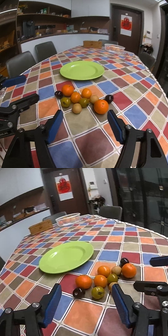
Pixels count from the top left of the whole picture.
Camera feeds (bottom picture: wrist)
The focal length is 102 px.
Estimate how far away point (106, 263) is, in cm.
32.2
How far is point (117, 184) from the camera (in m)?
1.557
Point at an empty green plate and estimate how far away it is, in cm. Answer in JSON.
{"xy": [66, 256], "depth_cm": 40.1}
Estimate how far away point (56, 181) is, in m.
1.852
